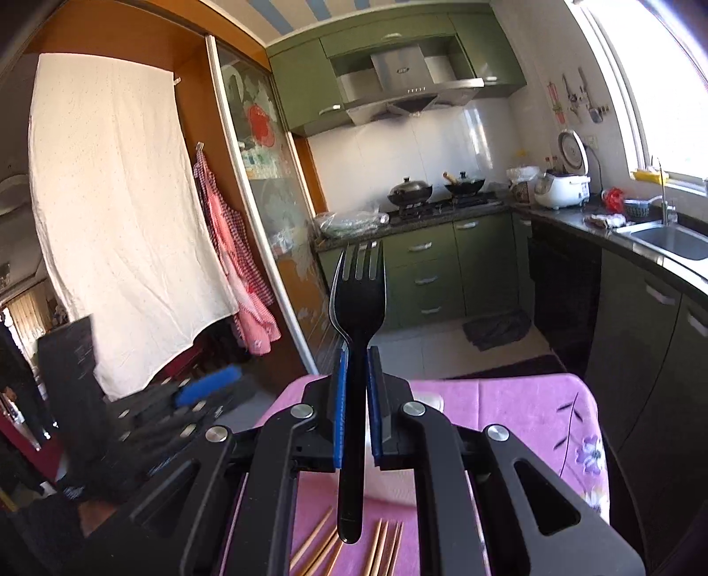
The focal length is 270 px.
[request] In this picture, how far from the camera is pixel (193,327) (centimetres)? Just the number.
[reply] 105.9
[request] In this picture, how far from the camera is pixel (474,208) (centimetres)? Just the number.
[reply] 148.7
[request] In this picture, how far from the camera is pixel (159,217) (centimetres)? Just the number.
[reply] 92.6
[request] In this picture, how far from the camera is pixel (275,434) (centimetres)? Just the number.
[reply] 6.9
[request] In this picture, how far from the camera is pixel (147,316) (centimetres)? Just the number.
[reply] 80.4
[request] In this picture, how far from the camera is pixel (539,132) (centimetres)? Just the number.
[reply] 133.4
